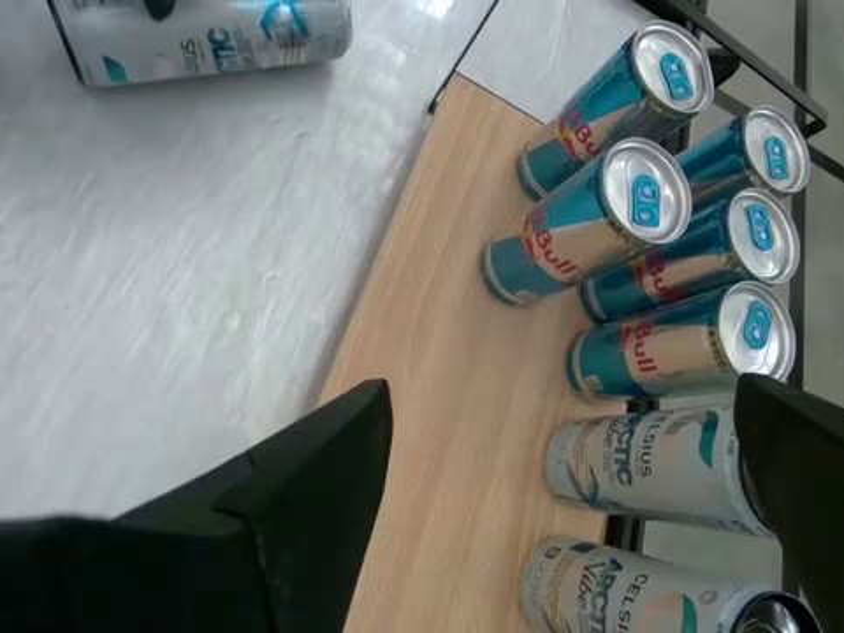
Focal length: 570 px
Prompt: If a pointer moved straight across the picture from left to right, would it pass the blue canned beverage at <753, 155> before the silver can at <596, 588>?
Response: No.

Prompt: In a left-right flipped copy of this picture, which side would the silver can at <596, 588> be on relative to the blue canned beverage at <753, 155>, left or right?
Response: Right.

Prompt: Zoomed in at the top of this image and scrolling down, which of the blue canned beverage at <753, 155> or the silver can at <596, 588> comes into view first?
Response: The blue canned beverage.

